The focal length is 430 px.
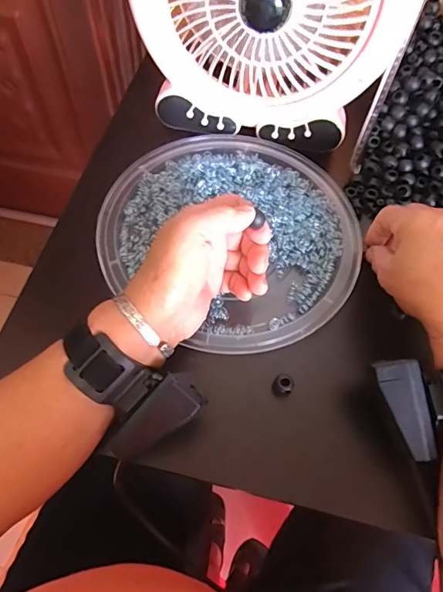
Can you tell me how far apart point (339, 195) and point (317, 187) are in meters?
0.023

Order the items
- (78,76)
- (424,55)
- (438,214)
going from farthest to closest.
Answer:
(78,76) → (424,55) → (438,214)

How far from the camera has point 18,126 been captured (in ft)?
3.332

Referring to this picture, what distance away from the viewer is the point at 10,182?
3.894 feet

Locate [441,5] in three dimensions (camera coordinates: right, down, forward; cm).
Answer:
(22.2, -29.2, 43.6)

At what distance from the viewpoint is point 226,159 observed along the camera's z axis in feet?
1.465

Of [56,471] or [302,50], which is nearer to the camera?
[56,471]

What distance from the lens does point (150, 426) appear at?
0.289m

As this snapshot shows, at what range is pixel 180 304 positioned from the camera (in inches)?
11.41

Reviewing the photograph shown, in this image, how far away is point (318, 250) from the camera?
40.1 cm

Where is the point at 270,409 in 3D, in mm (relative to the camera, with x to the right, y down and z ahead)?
(41, 95, 361)

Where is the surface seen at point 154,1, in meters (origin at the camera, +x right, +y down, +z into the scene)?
(-0.059, -0.261, 0.385)

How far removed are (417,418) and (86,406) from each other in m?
0.223

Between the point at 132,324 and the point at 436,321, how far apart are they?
20.7 cm

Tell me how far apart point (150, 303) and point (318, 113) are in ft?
0.926

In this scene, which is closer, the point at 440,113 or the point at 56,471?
the point at 56,471

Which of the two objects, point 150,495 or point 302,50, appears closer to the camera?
point 302,50

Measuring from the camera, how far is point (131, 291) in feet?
0.956

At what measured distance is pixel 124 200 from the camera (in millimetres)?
413

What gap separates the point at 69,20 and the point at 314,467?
2.822ft

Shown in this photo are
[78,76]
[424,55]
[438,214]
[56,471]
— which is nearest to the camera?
[56,471]

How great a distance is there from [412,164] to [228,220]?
0.803 feet

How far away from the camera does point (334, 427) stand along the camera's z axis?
13.94 inches
